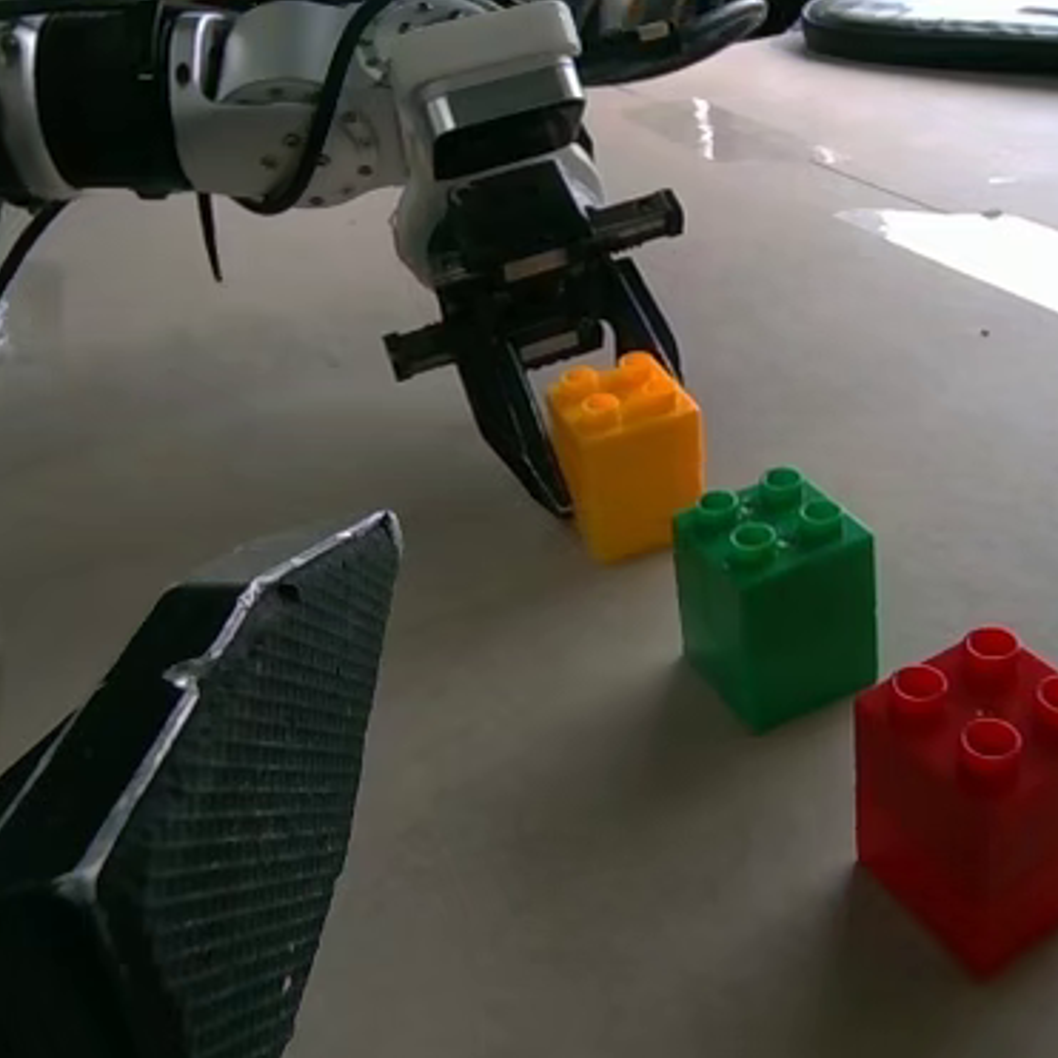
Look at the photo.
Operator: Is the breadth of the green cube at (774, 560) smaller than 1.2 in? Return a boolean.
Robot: False
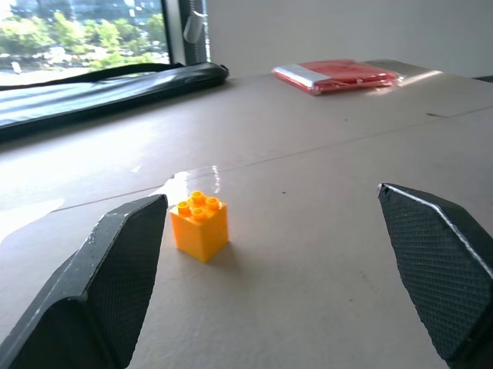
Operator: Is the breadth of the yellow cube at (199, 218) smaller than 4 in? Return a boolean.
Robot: True
